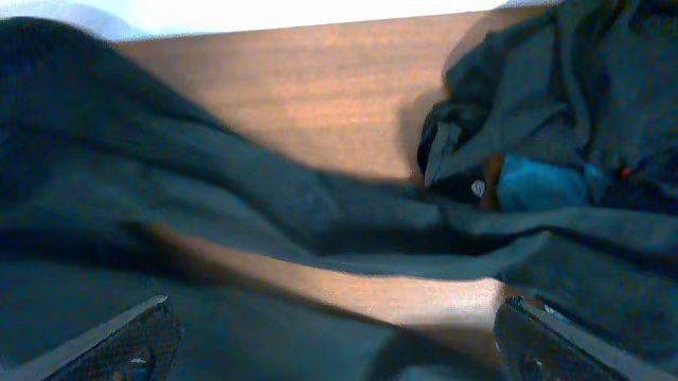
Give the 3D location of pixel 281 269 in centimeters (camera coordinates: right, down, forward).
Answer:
(-6.7, 9.8, 42.2)

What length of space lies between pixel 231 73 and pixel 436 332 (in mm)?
422

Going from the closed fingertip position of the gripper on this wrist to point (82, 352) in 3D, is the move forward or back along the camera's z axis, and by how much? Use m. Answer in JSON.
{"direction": "back", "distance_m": 0.032}

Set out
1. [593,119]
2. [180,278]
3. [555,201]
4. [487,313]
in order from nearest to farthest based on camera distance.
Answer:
[593,119]
[555,201]
[487,313]
[180,278]

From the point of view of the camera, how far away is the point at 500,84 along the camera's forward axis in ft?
1.24

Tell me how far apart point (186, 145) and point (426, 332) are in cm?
37.0

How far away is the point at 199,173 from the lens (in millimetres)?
429

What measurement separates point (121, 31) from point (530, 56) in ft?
1.72

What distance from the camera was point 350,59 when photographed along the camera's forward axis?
45.9cm

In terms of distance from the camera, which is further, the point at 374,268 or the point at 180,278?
the point at 180,278

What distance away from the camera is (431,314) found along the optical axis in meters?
0.40

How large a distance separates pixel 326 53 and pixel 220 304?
0.35 m

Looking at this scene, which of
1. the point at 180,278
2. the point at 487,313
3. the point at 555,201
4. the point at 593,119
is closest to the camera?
the point at 593,119

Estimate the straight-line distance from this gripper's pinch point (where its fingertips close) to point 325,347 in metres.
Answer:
0.34

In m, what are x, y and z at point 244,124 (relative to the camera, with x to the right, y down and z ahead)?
(-0.122, -0.087, 0.457)

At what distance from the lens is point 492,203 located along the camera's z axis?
0.41 meters

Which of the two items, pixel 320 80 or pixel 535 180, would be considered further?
pixel 320 80

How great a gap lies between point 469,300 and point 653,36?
1.031 feet

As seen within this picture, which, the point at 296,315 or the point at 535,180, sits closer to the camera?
the point at 535,180

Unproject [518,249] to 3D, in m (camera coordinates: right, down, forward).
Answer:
(0.188, 0.062, 0.353)

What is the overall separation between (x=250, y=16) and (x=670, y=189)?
0.50 metres

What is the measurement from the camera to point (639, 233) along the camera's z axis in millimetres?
309

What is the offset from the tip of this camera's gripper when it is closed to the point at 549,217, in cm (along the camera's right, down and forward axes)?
(21.2, -0.7, 24.4)

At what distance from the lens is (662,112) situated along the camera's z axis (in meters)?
0.31

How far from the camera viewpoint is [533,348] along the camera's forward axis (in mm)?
79

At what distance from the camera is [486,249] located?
1.216 feet

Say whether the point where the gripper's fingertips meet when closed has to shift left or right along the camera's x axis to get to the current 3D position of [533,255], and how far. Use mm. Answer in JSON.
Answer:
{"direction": "right", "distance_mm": 200}
